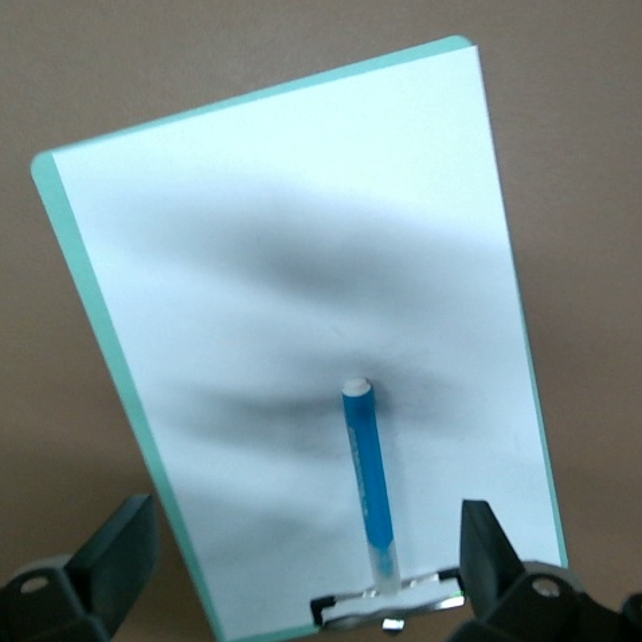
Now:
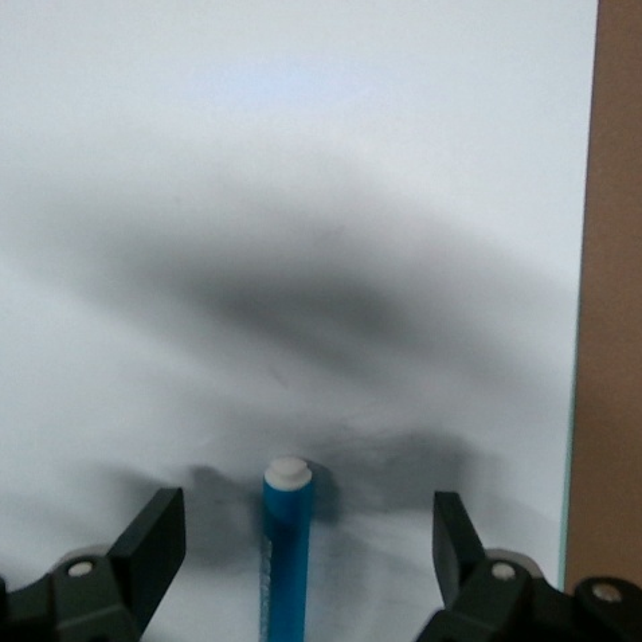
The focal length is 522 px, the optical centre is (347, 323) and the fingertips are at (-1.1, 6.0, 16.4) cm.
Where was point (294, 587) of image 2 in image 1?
[375, 459]
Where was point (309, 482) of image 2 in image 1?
[369, 390]
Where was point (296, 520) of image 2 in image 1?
[367, 417]
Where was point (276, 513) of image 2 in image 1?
[353, 414]
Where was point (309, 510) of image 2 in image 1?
[373, 409]
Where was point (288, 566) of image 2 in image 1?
[368, 446]
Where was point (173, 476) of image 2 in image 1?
[285, 395]
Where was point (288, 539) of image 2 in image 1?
[364, 429]
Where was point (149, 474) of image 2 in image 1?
[268, 393]
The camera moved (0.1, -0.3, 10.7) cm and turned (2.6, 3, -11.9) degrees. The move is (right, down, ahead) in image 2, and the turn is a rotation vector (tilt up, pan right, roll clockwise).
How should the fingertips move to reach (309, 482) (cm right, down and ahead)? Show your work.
In image 1: (369, 390)
Lens distortion: small
Corrected for the turn = (369, 390) rotated by (-2.6, -3, 11.9) degrees = (325, 414)
Shift in y = 414 - 482 = -68 px
Pixels from centre = 414 - 323 = 91 px
Depth = (focal length · move down - pixels from centre · move ahead) / shift = (522 · (-0.3) - 91 · 10.7) / (-68) = (-156.6 - 973.7) / (-68) = -1130.3 / (-68) = 16.6 cm
Right of the camera = (x - centre x) · depth / focal length = (309 - 347) · 16.6 / 522 = -1.2 cm
Down from the camera = (y - centre y) · depth / focal length = (482 - 323) · 16.6 / 522 = 5.1 cm
From the fingertips = (right, down, depth) - fingertips = (-1.2, 5.1, 16.6) - (-1.1, 6.0, 16.4) = (-0.1, -0.9, 0.2) cm
Between the fingers? yes
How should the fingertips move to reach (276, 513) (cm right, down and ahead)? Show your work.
In image 1: (353, 414)
Lens distortion: small
Corrected for the turn = (353, 414) rotated by (-2.6, -3, 11.9) degrees = (304, 435)
Shift in y = 435 - 513 = -78 px
Pixels from centre = 435 - 323 = 112 px
Depth = (focal length · move down - pixels from centre · move ahead) / shift = (522 · (-0.3) - 112 · 10.7) / (-78) = (-156.6 - 1198.4) / (-78) = -1355 / (-78) = 17.4 cm
Right of the camera = (x - centre x) · depth / focal length = (276 - 347) · 17.4 / 522 = -2.4 cm
Down from the camera = (y - centre y) · depth / focal length = (513 - 323) · 17.4 / 522 = 6.3 cm
From the fingertips = (right, down, depth) - fingertips = (-2.4, 6.3, 17.4) - (-1.1, 6.0, 16.4) = (-1.3, 0.3, 1.0) cm
Between the fingers? maybe
